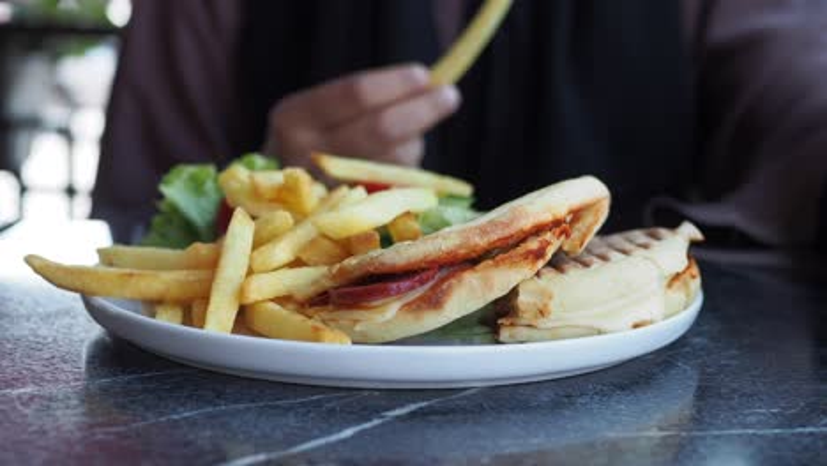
viewer distance to the green lettuce garnish located at (193, 203): 0.922 m
object length the white plate located at (386, 353): 0.231 m
the pile of french fries located at (267, 249) length estimate: 0.181 m
the french fry located at (126, 281) real width: 0.012 m
